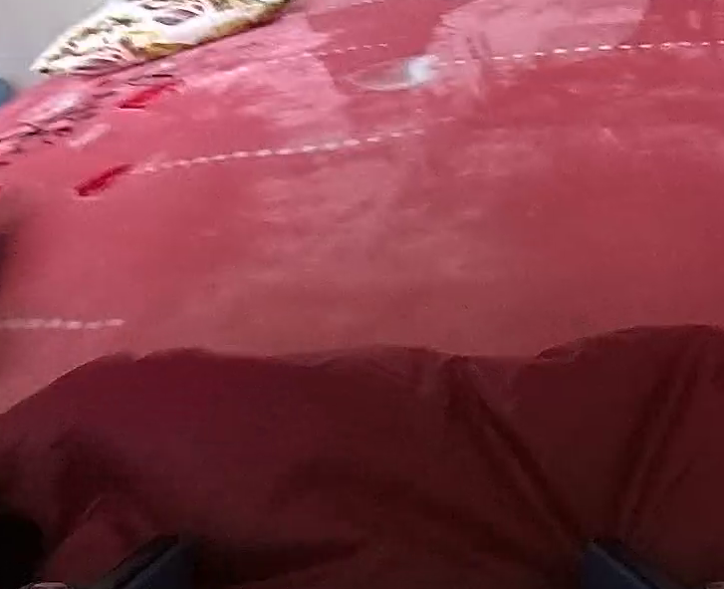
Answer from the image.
closer to camera: pixel [642, 303] or pixel [149, 503]?
A) pixel [149, 503]
B) pixel [642, 303]
Answer:
A
From the camera, how far is pixel [512, 93]?
A) 144 centimeters
B) 100 centimeters
C) 49 centimeters
D) 70 centimeters
Answer:
C
How far is it from pixel [642, 303] over to pixel [149, 503]?
A) 36 centimeters
B) 12 centimeters
C) 21 centimeters
Answer:
C
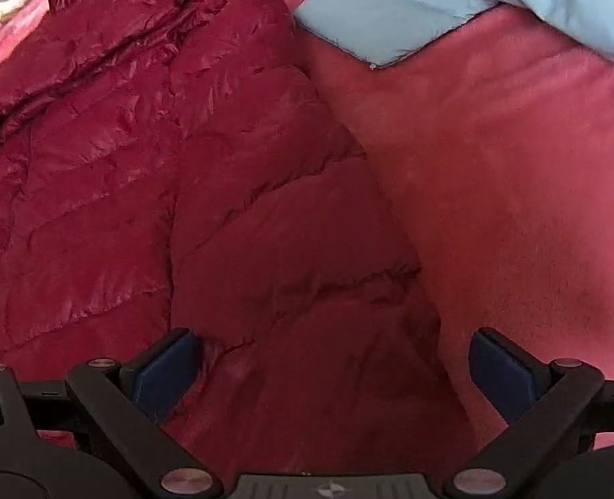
closer to camera: pixel [66, 76] or pixel [568, 170]?
A) pixel [66, 76]
B) pixel [568, 170]
Answer:
B
From the camera, how far is pixel [129, 180]?
A) 46 centimeters
B) 26 centimeters
C) 15 centimeters
Answer:
B
How far is it from pixel [568, 170] over to pixel [595, 39]?
A) 21 centimeters
B) 12 centimeters
C) 7 centimeters
Answer:
C
